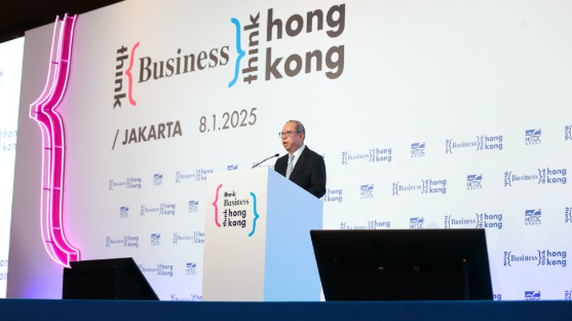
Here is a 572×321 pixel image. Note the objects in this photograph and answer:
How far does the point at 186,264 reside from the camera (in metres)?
7.55

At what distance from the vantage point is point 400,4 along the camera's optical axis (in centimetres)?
647

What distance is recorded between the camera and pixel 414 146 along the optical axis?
20.3 feet

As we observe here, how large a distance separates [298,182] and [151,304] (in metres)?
3.48

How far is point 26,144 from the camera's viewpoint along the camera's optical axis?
935 centimetres

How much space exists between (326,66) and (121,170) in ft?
9.00

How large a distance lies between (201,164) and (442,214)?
8.57ft

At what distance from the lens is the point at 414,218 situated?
6.10 m

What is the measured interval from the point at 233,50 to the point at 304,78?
0.95 meters

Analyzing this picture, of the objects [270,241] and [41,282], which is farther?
[41,282]

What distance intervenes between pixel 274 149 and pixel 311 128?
44 cm

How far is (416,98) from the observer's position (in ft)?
20.5

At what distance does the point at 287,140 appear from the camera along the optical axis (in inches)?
224

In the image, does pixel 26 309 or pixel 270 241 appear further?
pixel 270 241

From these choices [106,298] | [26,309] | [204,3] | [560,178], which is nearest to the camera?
[26,309]

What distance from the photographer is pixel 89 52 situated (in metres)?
8.94

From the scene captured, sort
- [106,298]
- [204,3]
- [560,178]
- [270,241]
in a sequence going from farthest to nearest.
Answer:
[204,3] > [560,178] > [270,241] > [106,298]

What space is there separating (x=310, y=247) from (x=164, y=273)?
3.30 metres

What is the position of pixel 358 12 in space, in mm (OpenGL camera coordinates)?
(609, 1238, -6703)

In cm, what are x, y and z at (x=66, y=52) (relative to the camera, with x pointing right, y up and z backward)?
(-250, 123, -914)

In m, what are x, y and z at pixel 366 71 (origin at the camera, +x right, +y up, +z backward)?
(0.66, 0.73, -6.57)

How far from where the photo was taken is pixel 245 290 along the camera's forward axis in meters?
4.45
